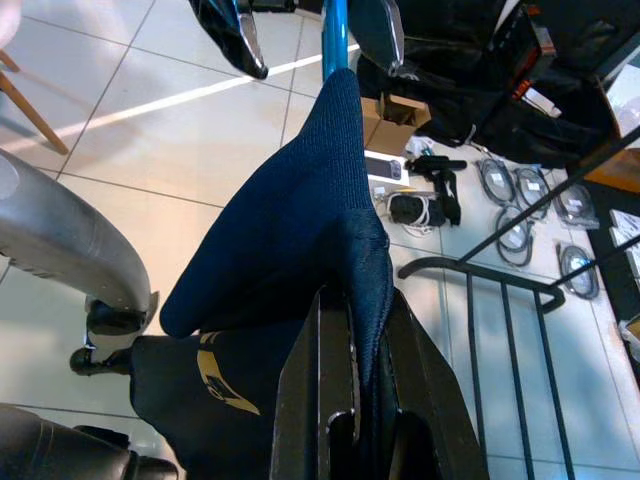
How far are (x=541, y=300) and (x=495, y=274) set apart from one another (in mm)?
267

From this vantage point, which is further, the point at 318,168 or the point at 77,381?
the point at 77,381

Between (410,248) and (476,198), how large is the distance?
1.211 feet

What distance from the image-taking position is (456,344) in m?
1.105

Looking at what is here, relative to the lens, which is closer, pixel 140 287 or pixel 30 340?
pixel 140 287

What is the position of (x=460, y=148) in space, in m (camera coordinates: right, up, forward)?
(0.528, 0.318, 1.513)

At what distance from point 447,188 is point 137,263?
1.055 metres

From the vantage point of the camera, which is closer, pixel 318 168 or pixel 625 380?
pixel 318 168

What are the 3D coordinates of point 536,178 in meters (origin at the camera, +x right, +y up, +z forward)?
(0.823, 0.208, 1.530)

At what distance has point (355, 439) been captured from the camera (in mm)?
65

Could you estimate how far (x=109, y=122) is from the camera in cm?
118.2

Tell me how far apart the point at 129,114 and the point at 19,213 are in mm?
951

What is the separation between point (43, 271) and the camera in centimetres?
44.3

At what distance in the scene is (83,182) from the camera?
1079mm

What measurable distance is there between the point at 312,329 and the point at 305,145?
0.054 metres

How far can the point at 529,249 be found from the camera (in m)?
1.352

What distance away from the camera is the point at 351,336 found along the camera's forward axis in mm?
74

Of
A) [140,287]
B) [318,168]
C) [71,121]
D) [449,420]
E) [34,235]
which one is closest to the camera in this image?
[449,420]

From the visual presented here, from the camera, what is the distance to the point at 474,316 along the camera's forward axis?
1.158 m

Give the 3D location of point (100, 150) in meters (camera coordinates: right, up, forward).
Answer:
(-0.612, 0.232, 1.135)

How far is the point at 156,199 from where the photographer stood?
1.103 metres

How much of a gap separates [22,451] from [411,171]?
1207mm

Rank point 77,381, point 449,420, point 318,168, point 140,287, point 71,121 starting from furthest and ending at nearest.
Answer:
point 71,121, point 77,381, point 140,287, point 318,168, point 449,420
